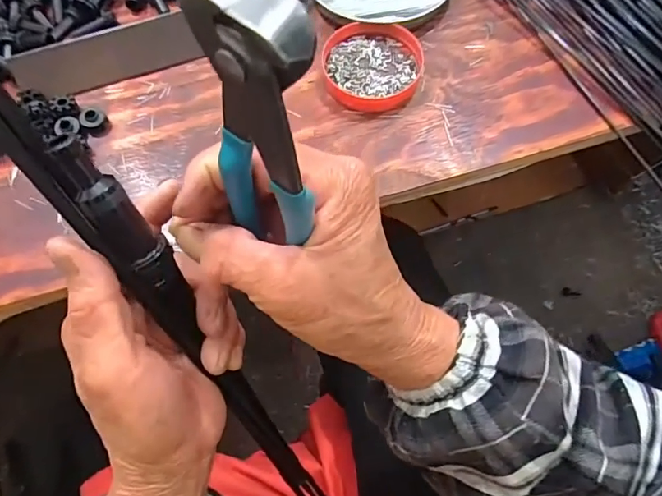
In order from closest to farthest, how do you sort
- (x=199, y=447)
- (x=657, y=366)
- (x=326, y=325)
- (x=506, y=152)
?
1. (x=326, y=325)
2. (x=199, y=447)
3. (x=506, y=152)
4. (x=657, y=366)

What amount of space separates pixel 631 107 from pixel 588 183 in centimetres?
97.7

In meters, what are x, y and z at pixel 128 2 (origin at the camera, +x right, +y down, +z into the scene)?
(-0.181, -0.219, 0.430)

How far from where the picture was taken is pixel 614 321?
3.606ft

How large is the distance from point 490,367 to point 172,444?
0.486 ft

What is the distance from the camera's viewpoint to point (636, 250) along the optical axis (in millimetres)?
1149

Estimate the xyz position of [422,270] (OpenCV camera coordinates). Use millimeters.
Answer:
(99, 25, 524)

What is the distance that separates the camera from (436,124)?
1.241 feet

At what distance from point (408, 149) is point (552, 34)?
6.86 inches

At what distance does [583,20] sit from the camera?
41.2 cm

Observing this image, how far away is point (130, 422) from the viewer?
203 millimetres

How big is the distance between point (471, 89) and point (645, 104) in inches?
5.43

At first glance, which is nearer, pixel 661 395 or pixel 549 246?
pixel 661 395

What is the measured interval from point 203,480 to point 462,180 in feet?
0.881

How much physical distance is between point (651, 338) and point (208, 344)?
44.97 inches

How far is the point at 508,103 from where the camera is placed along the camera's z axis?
38.5 centimetres

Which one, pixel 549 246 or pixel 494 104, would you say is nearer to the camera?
pixel 494 104

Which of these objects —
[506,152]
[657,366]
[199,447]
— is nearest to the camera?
[199,447]

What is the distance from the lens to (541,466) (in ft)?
0.707

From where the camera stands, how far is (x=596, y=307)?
1.117 meters

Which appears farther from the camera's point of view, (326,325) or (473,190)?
(473,190)

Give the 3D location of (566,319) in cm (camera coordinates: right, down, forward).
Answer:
(54.3, 16.6, 111.4)

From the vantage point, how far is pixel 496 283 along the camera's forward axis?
1.147 meters
